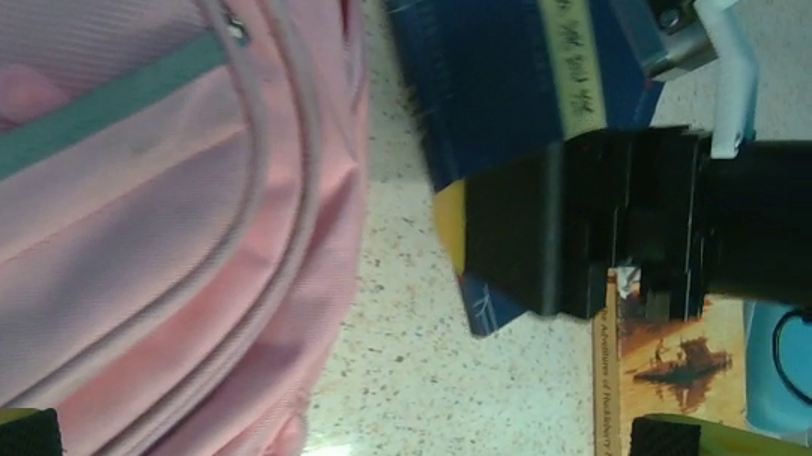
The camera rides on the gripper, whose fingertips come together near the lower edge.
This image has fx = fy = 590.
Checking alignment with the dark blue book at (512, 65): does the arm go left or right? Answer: right
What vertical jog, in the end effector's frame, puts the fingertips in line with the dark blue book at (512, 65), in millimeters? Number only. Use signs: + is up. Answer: +12
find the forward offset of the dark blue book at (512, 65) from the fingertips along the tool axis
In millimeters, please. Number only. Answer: 236
